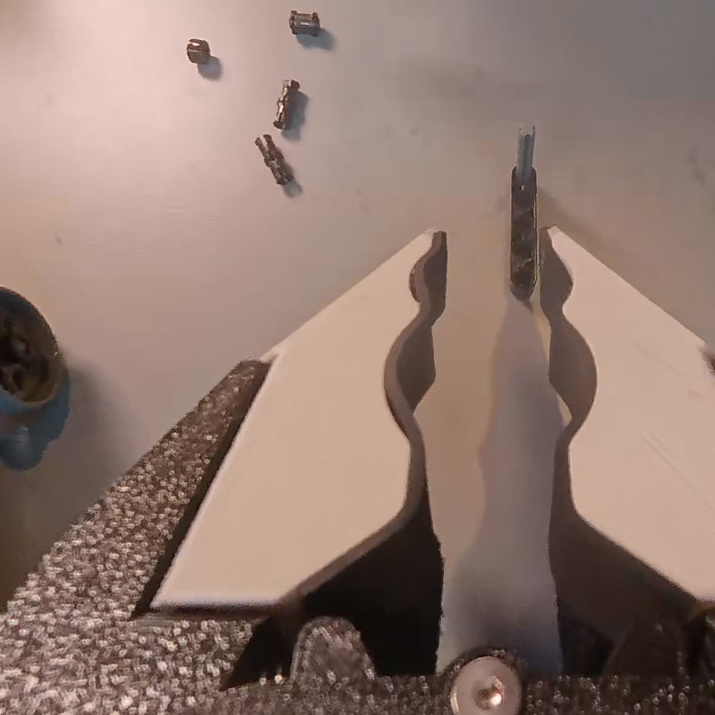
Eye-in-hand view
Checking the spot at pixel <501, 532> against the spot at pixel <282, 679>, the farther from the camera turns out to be the spot at pixel <501, 532>.
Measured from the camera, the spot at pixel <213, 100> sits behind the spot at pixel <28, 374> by 27 millimeters.
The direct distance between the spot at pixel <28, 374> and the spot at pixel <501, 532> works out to 124 millimeters.
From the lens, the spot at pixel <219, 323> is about 187 millimeters away.
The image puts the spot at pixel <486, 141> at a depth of 186 millimeters.
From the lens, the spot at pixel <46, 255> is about 202 millimeters away.
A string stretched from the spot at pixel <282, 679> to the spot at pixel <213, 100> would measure 182 millimeters.
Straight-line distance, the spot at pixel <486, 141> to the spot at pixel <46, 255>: 132 millimeters.
